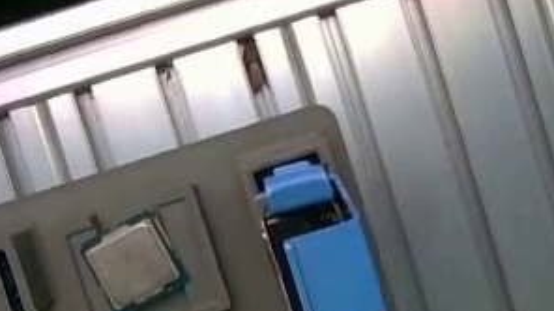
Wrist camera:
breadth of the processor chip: 3.5 centimetres.
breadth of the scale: Not found.
